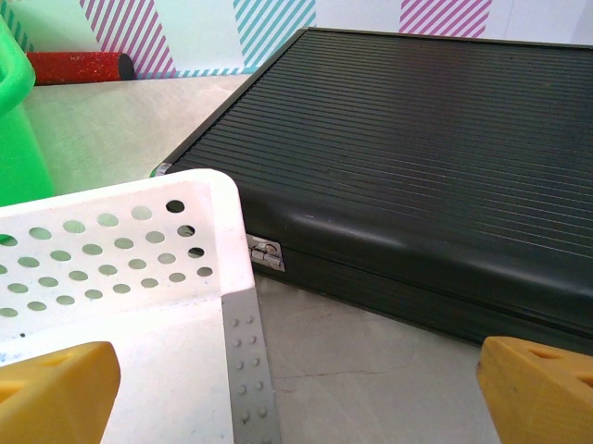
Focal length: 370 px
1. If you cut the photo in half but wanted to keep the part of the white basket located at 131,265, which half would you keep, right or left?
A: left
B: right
A
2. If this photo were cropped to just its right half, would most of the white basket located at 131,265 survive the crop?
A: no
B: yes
A
